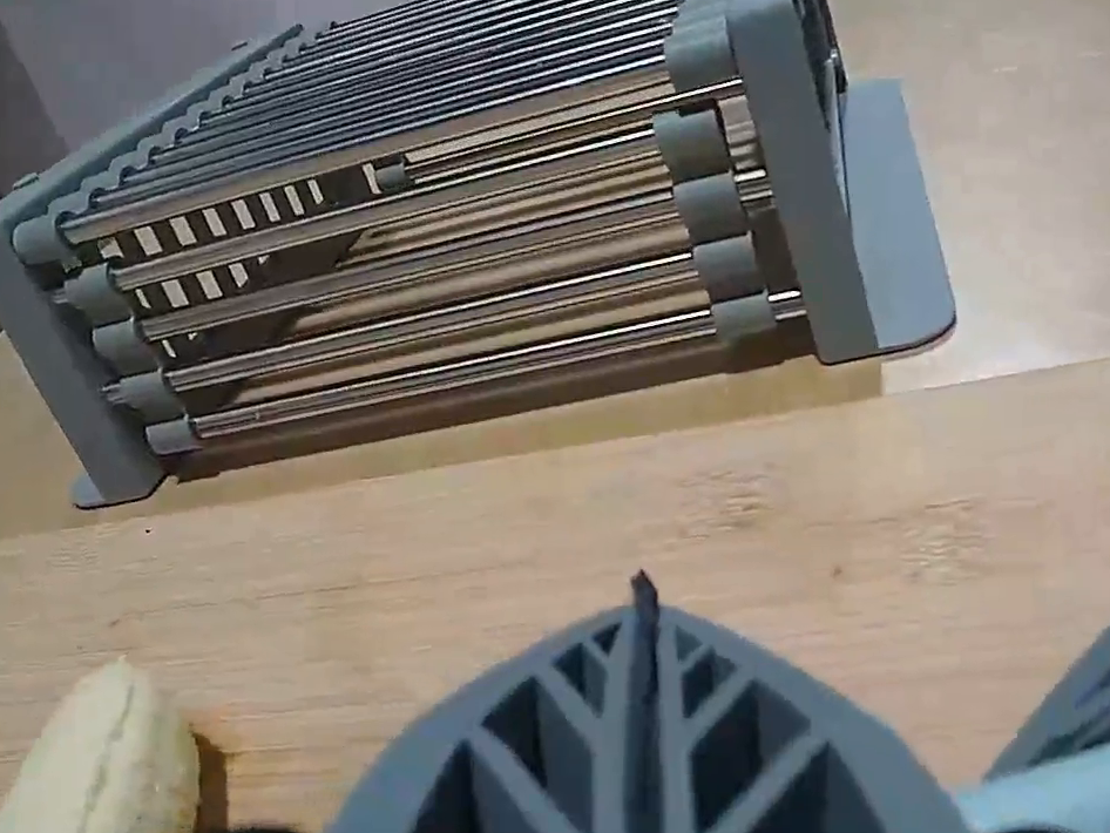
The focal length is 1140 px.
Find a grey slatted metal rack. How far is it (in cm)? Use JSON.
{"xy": [588, 167], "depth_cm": 26.6}
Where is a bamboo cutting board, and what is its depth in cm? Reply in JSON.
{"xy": [933, 547], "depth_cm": 18.3}
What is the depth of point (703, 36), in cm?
25.1
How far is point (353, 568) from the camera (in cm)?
22.8
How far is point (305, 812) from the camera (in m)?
0.171
